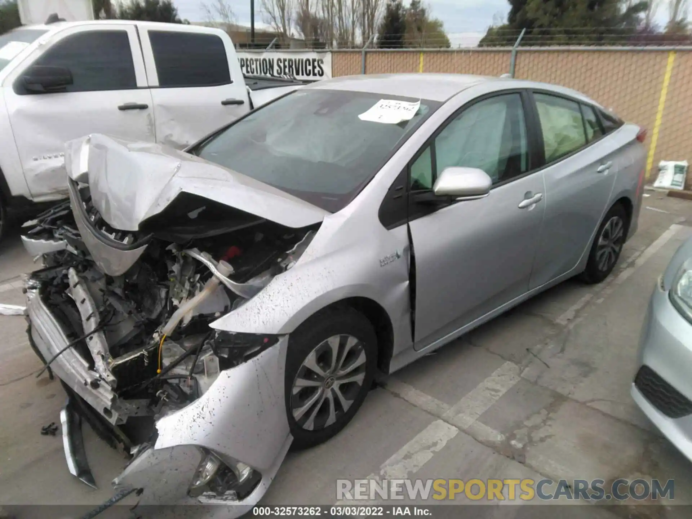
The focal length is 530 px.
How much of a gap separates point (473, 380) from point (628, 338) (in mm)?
1349

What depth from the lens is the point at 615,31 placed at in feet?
63.1

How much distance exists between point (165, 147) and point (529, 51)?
319 inches

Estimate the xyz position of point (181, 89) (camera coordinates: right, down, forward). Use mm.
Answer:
(-1780, -1839, 5746)

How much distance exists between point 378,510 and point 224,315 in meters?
1.12

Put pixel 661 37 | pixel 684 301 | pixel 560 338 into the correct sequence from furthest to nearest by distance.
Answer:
pixel 661 37 → pixel 560 338 → pixel 684 301

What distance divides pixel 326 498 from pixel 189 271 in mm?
1195

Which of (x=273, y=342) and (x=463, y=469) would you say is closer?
(x=273, y=342)

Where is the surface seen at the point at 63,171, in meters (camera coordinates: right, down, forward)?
(-2.41, -0.75, 4.52)

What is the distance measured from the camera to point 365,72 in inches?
500

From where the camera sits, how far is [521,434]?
2.81 m

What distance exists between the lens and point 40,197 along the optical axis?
4930 mm

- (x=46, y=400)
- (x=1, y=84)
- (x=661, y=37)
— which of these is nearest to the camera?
(x=46, y=400)

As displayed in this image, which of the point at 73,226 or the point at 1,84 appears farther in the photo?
the point at 1,84

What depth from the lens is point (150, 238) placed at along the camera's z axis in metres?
2.24

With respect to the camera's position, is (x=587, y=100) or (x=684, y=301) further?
(x=587, y=100)

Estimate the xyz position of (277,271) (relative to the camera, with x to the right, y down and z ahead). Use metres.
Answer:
(-0.30, 0.05, 2.29)

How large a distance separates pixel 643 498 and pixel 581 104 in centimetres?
283

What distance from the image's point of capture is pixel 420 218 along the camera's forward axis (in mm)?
2729

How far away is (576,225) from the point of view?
150 inches

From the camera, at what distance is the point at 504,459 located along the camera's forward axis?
8.66 ft

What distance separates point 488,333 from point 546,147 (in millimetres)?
1332

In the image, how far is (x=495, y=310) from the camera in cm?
343
